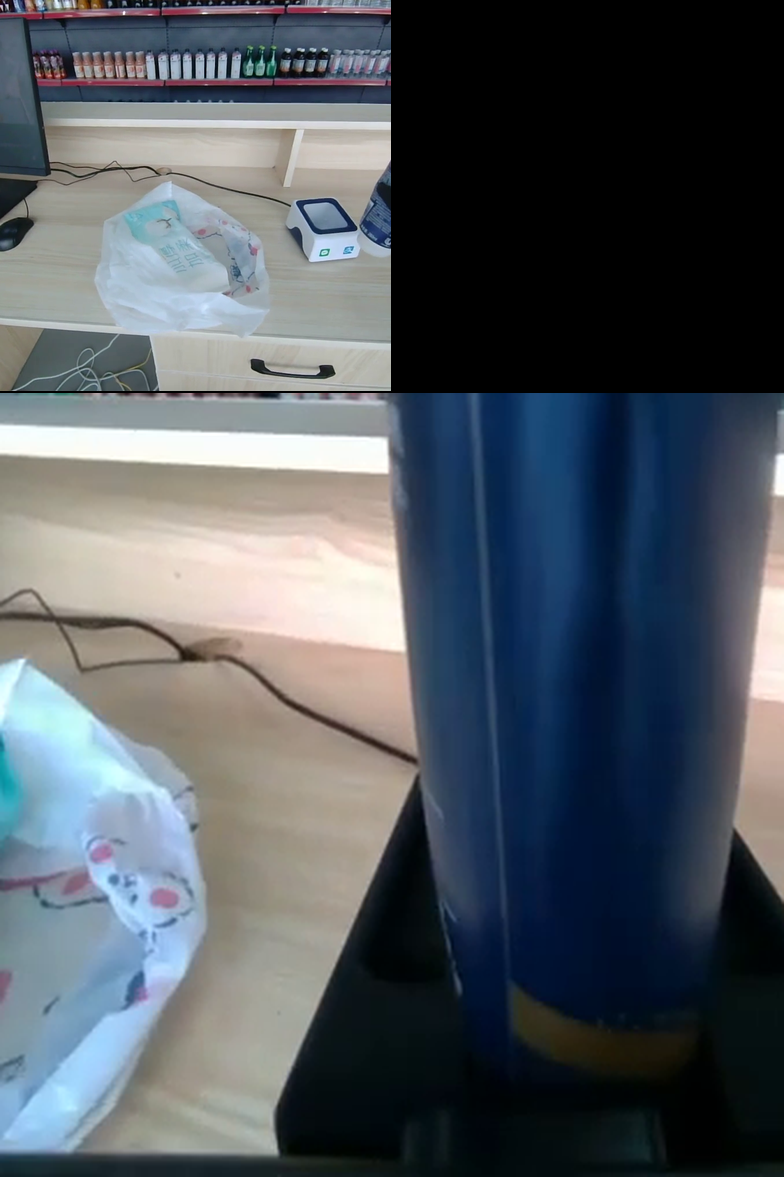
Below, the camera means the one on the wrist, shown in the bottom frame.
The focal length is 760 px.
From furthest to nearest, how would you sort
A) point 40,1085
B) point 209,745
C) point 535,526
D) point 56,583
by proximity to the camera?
point 56,583, point 209,745, point 40,1085, point 535,526

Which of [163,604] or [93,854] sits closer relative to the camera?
[93,854]

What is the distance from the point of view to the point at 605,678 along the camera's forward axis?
5.0 cm

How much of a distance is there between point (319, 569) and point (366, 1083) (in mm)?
549

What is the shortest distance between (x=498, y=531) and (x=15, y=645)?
2.283 ft

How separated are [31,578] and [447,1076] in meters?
0.767

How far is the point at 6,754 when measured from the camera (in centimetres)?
42.3

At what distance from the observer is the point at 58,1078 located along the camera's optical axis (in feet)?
0.923

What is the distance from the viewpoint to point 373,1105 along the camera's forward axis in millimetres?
67

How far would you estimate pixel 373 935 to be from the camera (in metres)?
0.083

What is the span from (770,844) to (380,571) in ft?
1.091

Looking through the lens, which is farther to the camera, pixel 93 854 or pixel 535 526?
pixel 93 854

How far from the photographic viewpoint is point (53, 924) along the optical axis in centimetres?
38.6

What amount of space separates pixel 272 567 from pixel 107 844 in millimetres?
310

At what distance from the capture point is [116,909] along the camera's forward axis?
13.52 inches

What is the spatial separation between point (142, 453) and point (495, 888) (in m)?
0.517

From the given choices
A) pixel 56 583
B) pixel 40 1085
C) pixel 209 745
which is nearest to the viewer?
pixel 40 1085

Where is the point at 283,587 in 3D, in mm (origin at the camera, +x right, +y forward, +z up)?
(-82, 608, 153)

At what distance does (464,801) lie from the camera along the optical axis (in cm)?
6.0

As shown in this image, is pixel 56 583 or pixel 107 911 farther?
pixel 56 583

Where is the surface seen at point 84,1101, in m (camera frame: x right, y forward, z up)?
(-0.105, 0.280, -0.110)

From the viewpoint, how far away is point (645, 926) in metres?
0.059

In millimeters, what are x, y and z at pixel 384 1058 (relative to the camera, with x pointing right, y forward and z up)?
(0, 71, -25)
